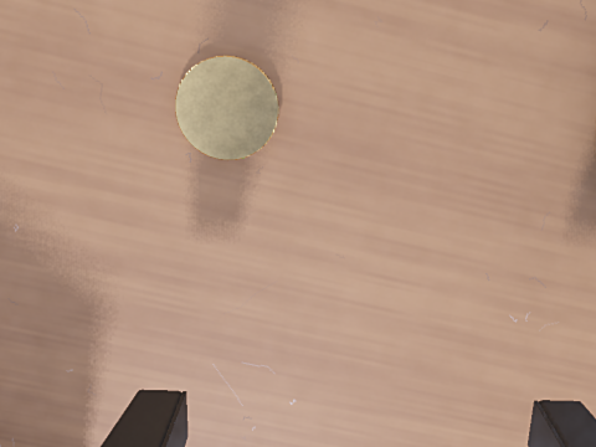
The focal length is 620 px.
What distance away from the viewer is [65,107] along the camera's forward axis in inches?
5.10

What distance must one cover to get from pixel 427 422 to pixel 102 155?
98mm

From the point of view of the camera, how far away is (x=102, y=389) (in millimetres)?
149

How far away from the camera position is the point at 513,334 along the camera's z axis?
0.143 m

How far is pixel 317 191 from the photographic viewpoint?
134 millimetres

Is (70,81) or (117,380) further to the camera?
(117,380)

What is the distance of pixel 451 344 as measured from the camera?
14.4 centimetres

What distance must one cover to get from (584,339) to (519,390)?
0.019 meters

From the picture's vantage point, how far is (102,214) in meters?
0.136

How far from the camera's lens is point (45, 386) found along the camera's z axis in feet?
0.490

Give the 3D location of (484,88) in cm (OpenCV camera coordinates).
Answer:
(3.9, -2.8, 12.6)

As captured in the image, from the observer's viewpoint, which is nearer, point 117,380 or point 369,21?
point 369,21

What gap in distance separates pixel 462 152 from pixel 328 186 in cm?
2.9

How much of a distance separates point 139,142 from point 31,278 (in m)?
0.041

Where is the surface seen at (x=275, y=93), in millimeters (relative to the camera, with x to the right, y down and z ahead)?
(-5, -26, 126)

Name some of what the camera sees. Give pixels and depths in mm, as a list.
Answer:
- coin (226, 107): 127 mm

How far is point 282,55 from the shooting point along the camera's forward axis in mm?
125
